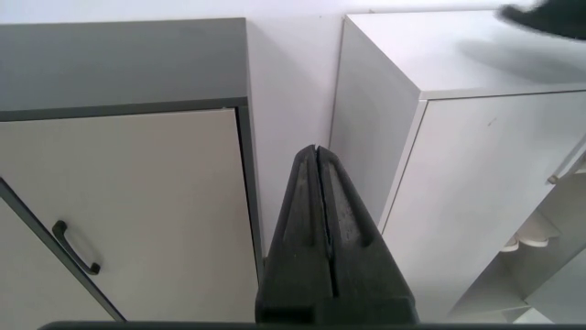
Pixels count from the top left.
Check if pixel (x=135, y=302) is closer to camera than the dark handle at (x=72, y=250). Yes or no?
no

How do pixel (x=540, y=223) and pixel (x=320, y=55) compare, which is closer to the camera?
pixel (x=320, y=55)

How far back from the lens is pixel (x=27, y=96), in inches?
10.8 in

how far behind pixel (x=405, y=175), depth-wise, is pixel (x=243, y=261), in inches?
2.9 in

